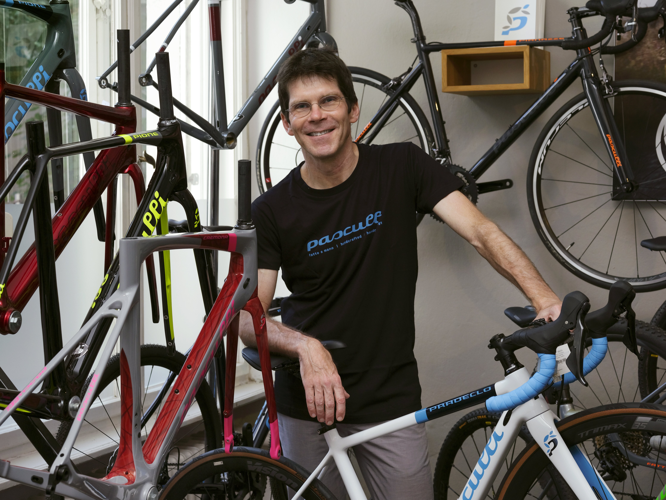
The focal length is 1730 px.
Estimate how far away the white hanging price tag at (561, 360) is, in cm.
315.5
